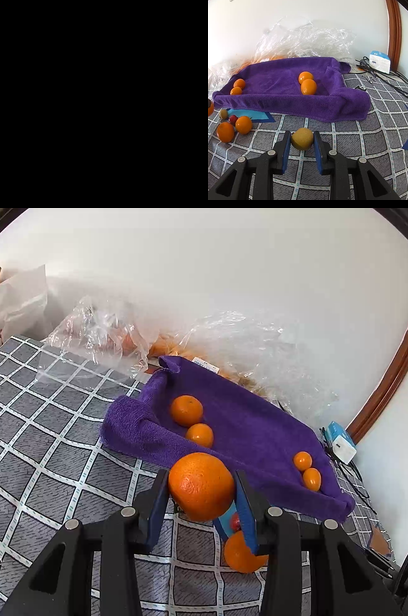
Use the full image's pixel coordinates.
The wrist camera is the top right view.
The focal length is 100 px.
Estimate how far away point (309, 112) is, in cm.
16.1
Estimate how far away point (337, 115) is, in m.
0.147
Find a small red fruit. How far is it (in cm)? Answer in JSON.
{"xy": [232, 119], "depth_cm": 16.4}
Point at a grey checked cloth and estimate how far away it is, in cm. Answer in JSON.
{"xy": [348, 143], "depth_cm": 12.2}
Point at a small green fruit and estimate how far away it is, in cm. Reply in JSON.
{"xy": [223, 113], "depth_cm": 18.5}
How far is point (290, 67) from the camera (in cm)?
31.5
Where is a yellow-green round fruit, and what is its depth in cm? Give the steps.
Position in the image: (302, 138)
Edges: (293, 146), (312, 132)
Apparent span = √((312 − 293)² + (146 − 132)²) = 24 px
Actual span ≈ 2.7 cm
Depth = focal length × actual span ÷ apparent span = 100 × 2.7 ÷ 24 = 11.2 cm
